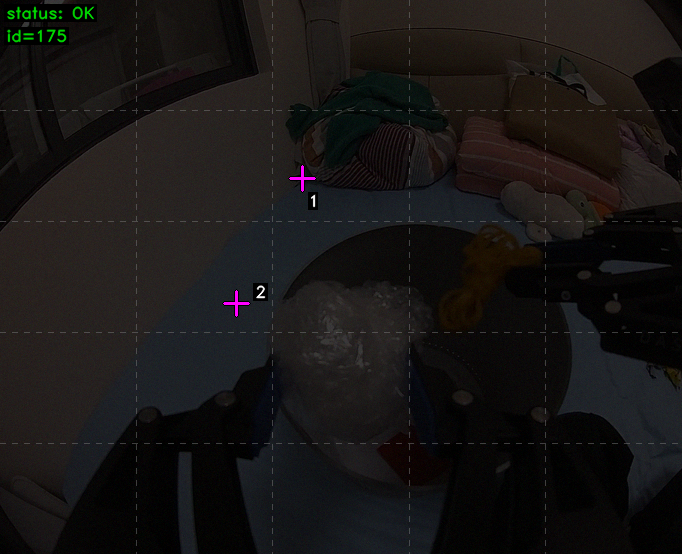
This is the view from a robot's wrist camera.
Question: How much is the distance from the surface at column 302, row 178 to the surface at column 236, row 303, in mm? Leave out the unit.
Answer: 637

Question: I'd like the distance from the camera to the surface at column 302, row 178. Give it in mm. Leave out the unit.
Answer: 1051

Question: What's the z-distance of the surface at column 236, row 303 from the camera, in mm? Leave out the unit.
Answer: 628

